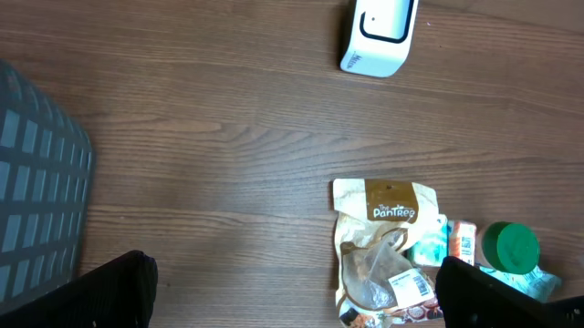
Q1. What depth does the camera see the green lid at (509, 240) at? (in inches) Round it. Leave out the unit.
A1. 15

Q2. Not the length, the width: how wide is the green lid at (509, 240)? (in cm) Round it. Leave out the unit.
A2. 7

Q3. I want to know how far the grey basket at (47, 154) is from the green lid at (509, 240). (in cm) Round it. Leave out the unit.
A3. 52

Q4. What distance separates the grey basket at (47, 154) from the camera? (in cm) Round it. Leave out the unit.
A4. 26

